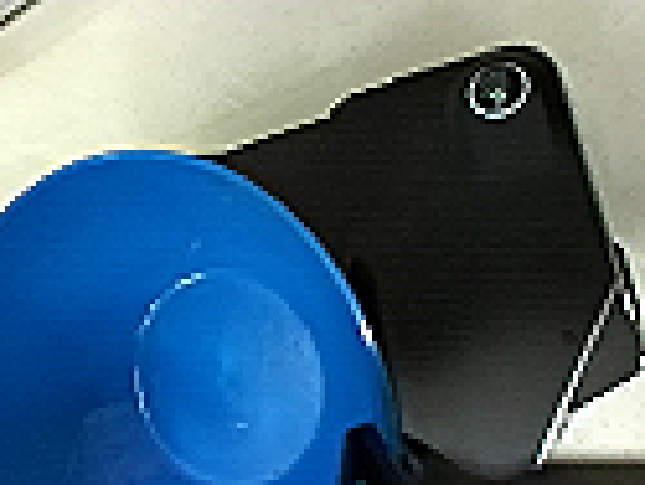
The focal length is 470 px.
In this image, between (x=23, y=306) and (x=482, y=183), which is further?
(x=482, y=183)

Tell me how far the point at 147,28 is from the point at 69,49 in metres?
0.237

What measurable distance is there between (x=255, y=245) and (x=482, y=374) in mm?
287

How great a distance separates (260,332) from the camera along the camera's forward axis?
0.186 meters

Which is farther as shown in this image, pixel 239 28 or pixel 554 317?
pixel 239 28

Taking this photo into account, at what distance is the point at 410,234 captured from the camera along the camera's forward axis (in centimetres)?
44.5

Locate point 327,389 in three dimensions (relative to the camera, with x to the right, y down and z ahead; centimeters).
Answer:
(0.2, 5.5, 17.4)

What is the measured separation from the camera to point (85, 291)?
0.630 feet

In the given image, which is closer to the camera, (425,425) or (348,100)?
(425,425)

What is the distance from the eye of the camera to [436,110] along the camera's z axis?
46.8 cm

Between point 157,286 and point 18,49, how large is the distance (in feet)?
3.983

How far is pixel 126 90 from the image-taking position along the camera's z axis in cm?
107.7

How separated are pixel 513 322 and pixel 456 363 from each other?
5.8 centimetres

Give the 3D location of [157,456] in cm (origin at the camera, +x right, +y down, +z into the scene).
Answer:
(-7.0, 9.1, 19.4)

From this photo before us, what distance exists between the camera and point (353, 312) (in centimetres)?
14.3

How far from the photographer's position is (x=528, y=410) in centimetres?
36.8

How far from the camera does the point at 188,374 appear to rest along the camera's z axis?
194 millimetres

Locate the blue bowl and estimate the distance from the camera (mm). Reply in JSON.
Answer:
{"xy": [147, 343], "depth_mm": 203}
